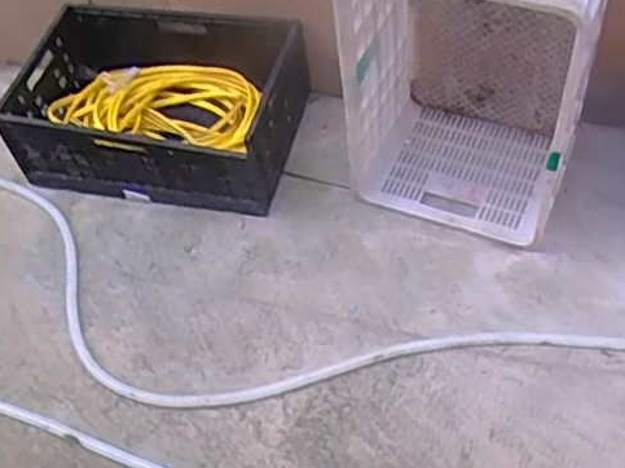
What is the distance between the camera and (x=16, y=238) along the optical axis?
68.27 inches

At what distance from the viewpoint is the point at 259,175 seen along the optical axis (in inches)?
62.35

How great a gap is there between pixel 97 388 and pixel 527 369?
817 millimetres

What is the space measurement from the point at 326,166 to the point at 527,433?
2.518 ft

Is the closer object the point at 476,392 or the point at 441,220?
the point at 476,392

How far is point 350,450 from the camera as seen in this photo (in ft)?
4.48

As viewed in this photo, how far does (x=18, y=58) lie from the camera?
2.05 m

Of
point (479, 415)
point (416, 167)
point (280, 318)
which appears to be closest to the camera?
point (479, 415)

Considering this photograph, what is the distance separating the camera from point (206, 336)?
5.068 feet

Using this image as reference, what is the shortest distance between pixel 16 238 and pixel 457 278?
97.7cm

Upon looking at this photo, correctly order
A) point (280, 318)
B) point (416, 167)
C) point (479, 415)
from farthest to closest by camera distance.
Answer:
point (416, 167) → point (280, 318) → point (479, 415)

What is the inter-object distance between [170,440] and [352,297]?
0.46m

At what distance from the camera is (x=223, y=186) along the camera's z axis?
1.67m

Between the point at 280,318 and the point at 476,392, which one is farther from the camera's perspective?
the point at 280,318

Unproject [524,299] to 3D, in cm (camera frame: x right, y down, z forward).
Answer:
(41.3, 12.7, 149.9)

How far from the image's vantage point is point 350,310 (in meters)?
1.59

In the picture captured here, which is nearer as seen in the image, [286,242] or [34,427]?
[34,427]

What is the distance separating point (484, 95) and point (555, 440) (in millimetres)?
833

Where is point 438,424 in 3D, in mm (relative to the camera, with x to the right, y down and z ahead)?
(227, 345, 1392)

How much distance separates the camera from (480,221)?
168.0cm

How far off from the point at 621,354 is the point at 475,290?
29.5 centimetres

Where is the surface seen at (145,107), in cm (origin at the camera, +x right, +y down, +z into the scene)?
(-40.9, -30.9, 189.5)

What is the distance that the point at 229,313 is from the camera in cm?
157.4
